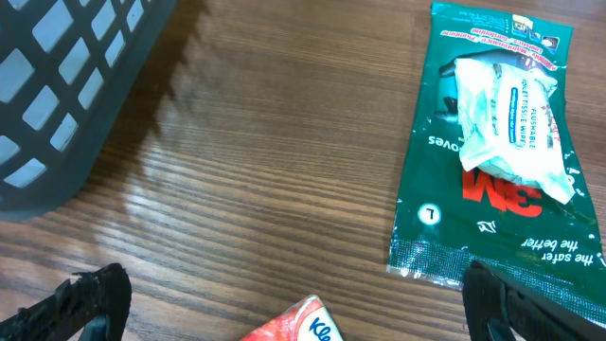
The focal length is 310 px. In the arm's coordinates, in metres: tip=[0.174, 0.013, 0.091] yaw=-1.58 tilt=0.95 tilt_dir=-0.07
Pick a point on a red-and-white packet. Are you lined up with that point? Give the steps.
Red-and-white packet: pixel (306, 323)
Going straight down, the gripper lands at: (286, 306)
Gap right in the image ≈ 0.011 m
Gap up in the image ≈ -0.009 m
Image right, in the arm's axes = (cos(yaw), sin(yaw)) = (cos(-1.58), sin(-1.58)) = (-0.009, -1.000)
Image up, in the arm's axes = (-sin(yaw), cos(yaw)) = (1.000, -0.009)
Move = gap right × image right + gap up × image up = 0.011 × (-0.009, -1.000) + (-0.009) × (1.000, -0.009) = (-0.009, -0.011) m
Goal = tip + move = (0.174, 0.013) + (-0.009, -0.011) = (0.165, 0.002) m
Distance to move = √((-0.009)² + (-0.011)²) = 0.014 m
Lined up (within 0.02 m)? 0.014 < 0.02, so yes
